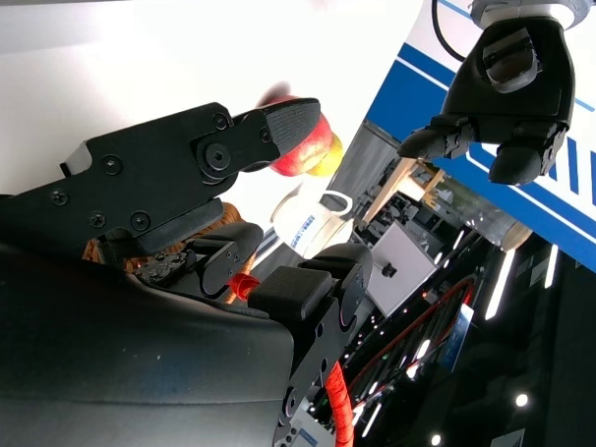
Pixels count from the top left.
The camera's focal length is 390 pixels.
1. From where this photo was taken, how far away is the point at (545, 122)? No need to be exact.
27 cm.
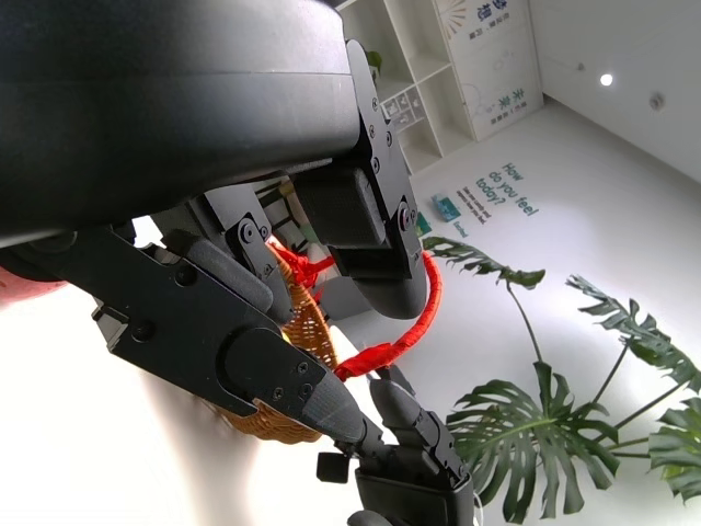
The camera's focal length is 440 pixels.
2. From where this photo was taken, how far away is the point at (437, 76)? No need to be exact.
385 cm.
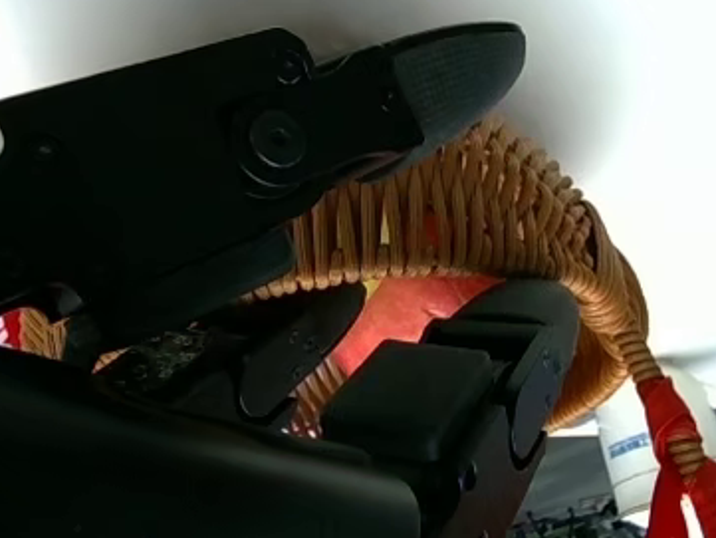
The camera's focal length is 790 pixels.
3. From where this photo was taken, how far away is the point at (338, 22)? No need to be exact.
24 cm.
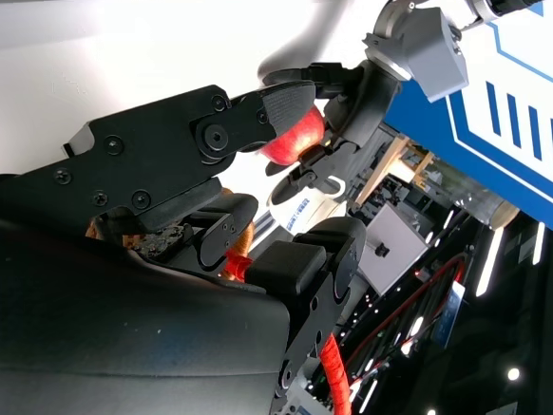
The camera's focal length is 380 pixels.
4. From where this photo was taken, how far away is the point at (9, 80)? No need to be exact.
18 cm.
